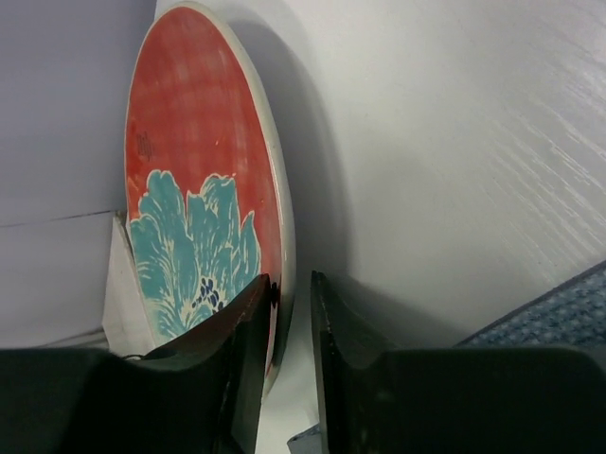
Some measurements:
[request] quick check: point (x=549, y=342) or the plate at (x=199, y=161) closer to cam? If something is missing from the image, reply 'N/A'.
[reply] point (x=549, y=342)
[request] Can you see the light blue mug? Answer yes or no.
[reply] no
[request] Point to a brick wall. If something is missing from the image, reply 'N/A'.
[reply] N/A
